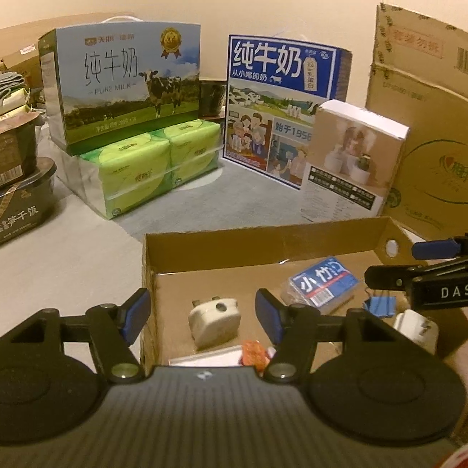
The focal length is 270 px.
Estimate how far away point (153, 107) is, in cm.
41.8
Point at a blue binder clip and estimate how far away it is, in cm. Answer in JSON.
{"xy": [381, 306], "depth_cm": 25.4}
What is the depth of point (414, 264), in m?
0.27
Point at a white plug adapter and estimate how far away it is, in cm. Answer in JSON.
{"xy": [216, 321], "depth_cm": 21.0}
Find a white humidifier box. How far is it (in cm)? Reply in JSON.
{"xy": [352, 158], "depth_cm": 31.3}
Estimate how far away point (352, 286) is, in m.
0.26
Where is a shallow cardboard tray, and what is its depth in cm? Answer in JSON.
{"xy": [247, 241], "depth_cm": 29.6}
